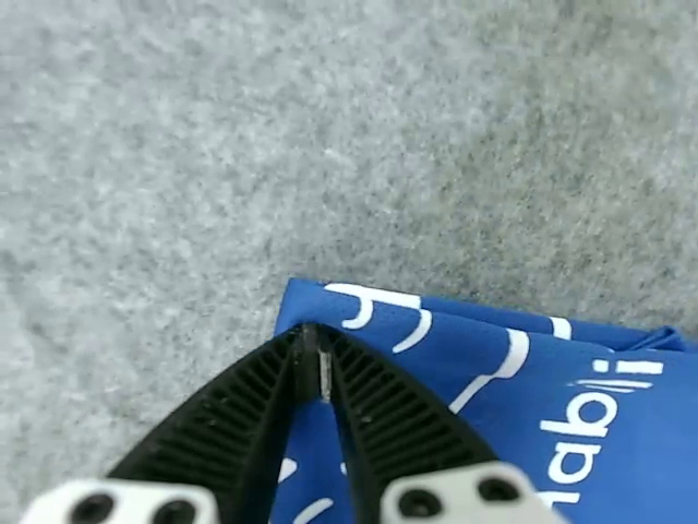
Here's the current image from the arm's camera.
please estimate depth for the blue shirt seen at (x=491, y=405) 0.129 meters from the camera.
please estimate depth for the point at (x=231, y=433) 0.087 meters from the camera.
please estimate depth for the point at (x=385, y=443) 0.086 meters from the camera.
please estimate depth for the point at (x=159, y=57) 0.120 meters from the camera.
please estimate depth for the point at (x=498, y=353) 0.126 meters from the camera.
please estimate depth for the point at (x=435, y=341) 0.128 meters from the camera.
